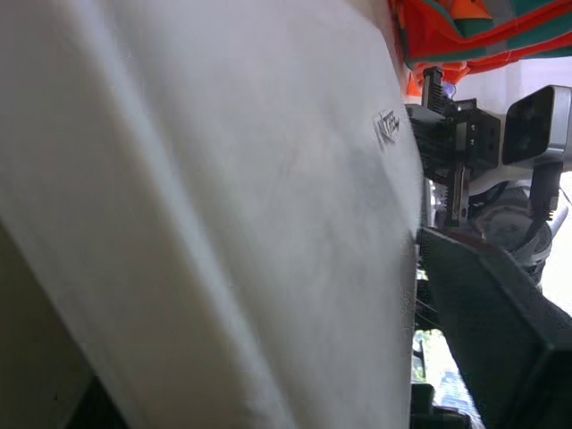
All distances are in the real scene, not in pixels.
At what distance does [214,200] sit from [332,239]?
2.7 cm

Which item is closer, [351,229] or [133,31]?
[133,31]

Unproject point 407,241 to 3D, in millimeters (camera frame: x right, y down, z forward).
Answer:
(36, 8, 104)

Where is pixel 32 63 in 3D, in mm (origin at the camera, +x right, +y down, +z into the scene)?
(-31, -19, 42)

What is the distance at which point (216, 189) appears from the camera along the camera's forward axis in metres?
0.050

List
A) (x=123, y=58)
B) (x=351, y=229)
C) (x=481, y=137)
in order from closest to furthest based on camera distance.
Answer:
(x=123, y=58)
(x=351, y=229)
(x=481, y=137)

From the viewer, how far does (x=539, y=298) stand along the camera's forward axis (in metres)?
0.062

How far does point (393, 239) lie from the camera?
0.305ft

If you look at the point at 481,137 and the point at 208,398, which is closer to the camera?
the point at 208,398

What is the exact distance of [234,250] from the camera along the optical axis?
2.01 inches

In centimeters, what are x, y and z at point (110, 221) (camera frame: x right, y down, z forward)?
(-2.3, 0.1, 4.6)

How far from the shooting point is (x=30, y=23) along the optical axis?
0.041m

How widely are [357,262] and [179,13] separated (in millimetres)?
55

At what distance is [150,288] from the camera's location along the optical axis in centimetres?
4.8

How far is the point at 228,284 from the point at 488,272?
50mm

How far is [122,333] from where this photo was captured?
0.050 metres

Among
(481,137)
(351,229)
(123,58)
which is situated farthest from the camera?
(481,137)

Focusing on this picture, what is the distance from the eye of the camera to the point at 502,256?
71 mm

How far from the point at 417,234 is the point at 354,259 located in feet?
0.184

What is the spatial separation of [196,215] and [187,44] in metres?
0.026

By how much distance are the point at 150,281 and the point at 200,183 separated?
15mm

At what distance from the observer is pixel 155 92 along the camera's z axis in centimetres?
4.6

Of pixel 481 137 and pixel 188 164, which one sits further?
pixel 481 137
